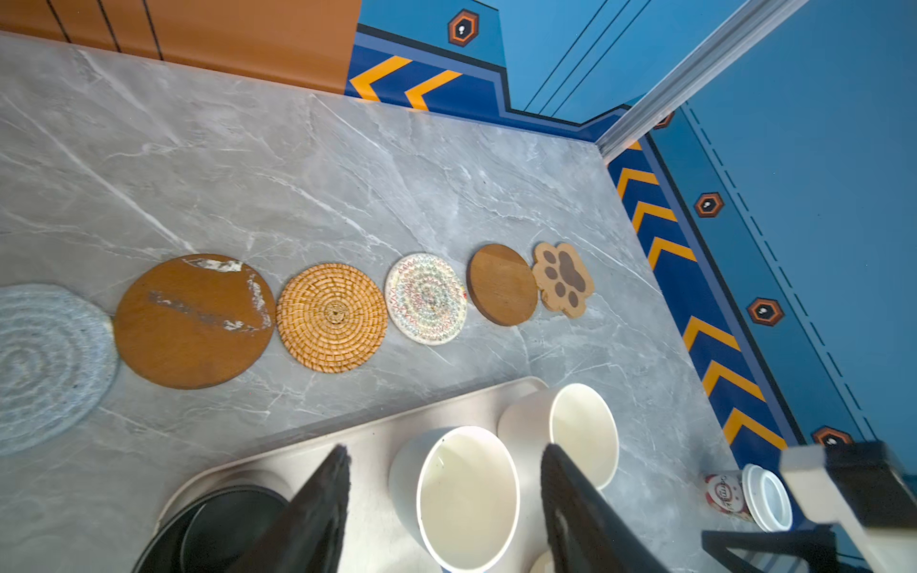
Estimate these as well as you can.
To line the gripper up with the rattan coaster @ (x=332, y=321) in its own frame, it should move 11 centimeters to the left and 9 centimeters down.
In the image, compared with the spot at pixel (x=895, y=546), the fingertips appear higher.
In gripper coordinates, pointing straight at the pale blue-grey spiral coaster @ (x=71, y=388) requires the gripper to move down.
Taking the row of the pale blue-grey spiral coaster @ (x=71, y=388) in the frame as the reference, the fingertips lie below it.
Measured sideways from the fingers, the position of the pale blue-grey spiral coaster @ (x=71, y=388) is 26 centimeters to the left.
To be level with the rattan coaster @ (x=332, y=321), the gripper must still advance 21 centimeters.
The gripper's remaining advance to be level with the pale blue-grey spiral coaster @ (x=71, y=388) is 11 centimeters.
